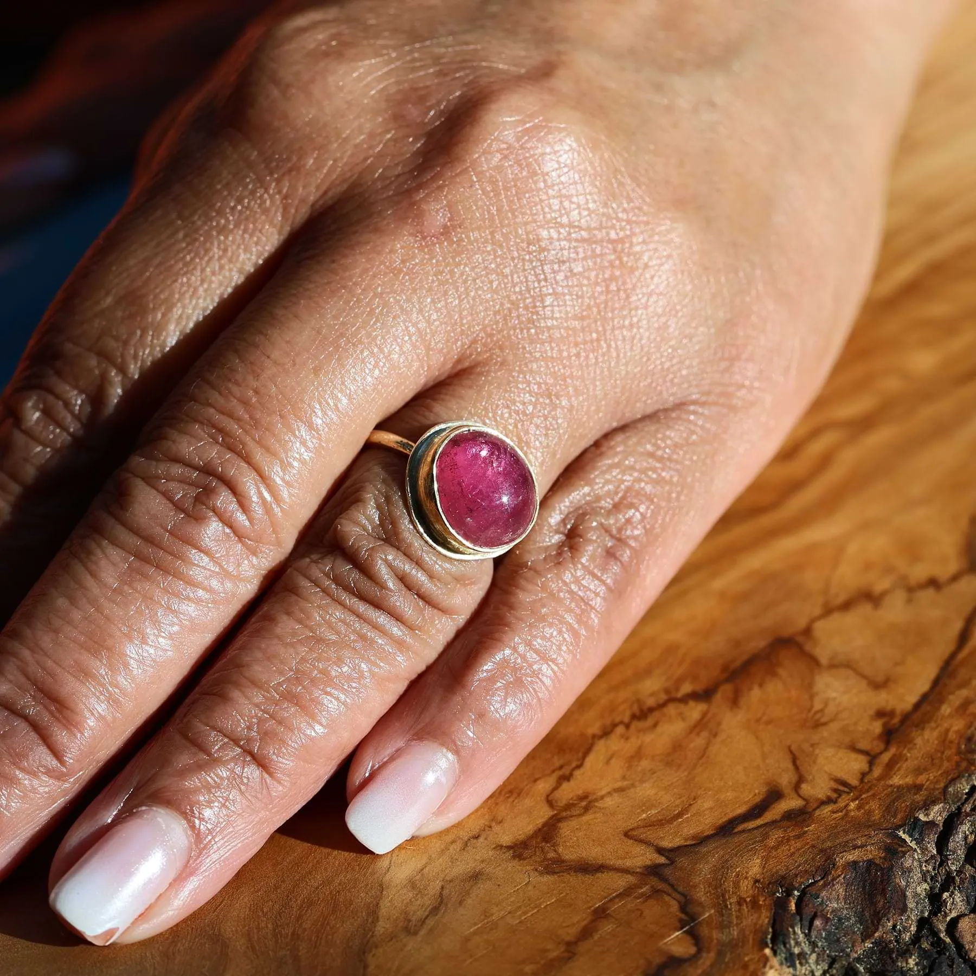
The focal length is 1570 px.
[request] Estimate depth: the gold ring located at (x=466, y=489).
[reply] Approx. 16.8 centimetres
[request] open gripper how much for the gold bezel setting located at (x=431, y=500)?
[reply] Approx. 1.4 centimetres
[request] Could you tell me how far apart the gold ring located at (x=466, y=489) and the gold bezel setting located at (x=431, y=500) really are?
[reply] Approx. 0.4 centimetres
